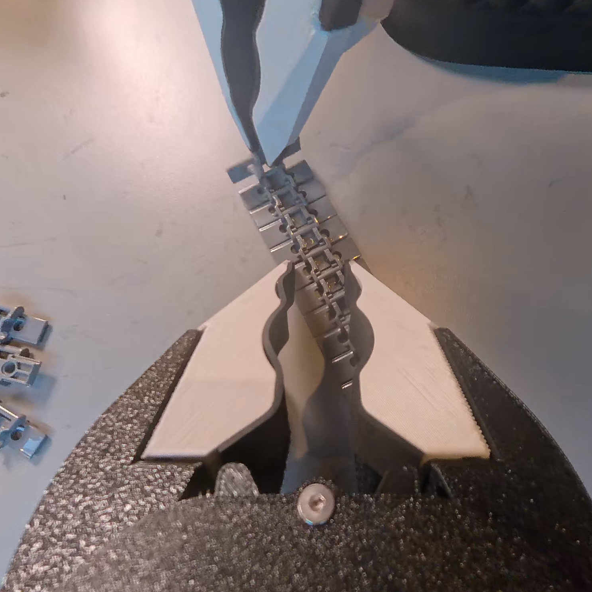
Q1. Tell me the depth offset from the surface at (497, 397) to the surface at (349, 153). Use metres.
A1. 0.098

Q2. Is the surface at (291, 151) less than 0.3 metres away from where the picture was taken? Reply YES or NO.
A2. YES

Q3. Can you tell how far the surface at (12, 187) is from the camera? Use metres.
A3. 0.181

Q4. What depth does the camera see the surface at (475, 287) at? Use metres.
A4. 0.148

